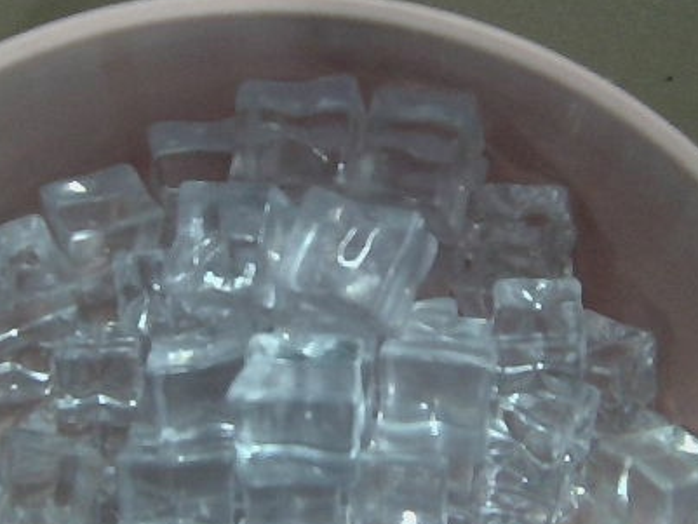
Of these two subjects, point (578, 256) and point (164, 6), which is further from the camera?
point (578, 256)

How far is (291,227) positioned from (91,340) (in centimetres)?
5.6

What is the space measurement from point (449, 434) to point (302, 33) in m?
0.090

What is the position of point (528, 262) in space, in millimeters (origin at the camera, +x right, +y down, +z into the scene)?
(37, 0, 169)

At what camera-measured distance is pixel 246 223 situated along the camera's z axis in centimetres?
15.7

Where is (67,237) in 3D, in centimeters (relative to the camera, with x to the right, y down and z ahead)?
(-6.2, -0.5, 17.4)

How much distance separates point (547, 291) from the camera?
169 mm

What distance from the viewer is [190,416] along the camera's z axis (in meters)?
0.169

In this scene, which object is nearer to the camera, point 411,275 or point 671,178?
point 671,178

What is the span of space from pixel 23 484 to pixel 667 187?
0.486 ft

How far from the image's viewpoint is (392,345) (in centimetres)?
16.1

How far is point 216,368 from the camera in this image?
0.165 metres

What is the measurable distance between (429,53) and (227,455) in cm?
9.4

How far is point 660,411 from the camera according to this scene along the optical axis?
0.178 m

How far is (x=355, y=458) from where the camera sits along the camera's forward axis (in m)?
0.167

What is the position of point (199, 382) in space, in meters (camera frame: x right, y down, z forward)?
(-0.031, 0.025, 0.167)

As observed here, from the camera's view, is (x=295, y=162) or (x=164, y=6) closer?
(x=164, y=6)

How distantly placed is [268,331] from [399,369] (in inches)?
1.08

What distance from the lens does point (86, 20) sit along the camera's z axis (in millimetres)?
114

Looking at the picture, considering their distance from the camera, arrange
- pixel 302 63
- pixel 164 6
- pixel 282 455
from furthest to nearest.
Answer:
pixel 282 455 → pixel 302 63 → pixel 164 6

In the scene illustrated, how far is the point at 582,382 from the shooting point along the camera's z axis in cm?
17.3

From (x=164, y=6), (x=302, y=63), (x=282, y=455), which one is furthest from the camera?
(x=282, y=455)

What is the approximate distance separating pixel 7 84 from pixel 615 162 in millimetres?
99
